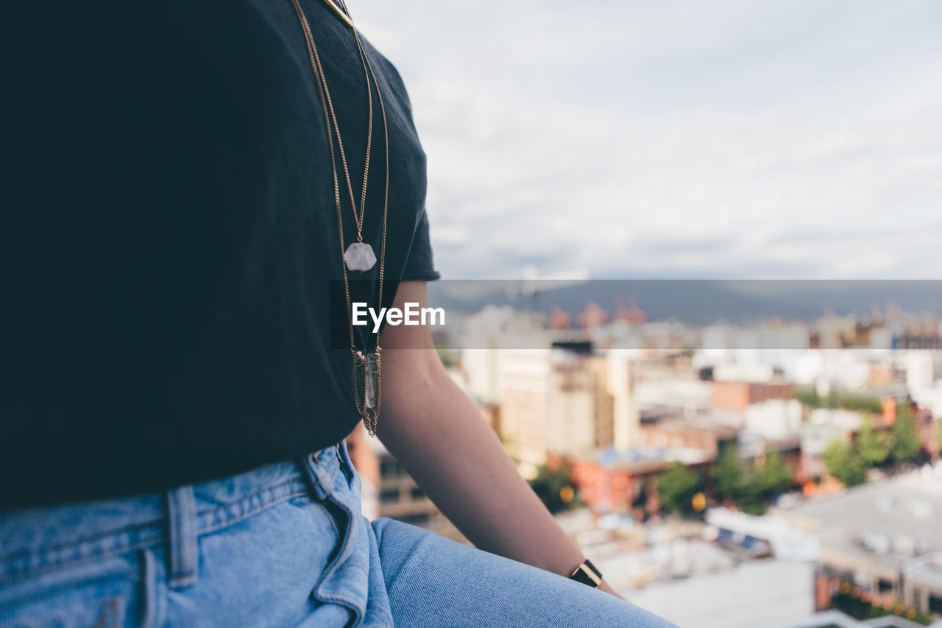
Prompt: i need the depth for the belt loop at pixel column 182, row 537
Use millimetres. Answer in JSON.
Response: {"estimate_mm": 364}

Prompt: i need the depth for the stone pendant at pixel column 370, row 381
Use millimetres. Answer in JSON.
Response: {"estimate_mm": 545}

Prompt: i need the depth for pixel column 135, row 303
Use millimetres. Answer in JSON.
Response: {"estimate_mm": 363}

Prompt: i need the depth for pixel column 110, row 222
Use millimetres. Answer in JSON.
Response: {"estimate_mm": 359}

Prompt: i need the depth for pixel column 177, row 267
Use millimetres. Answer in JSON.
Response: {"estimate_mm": 369}

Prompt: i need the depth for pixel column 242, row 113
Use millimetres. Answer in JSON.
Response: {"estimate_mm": 383}

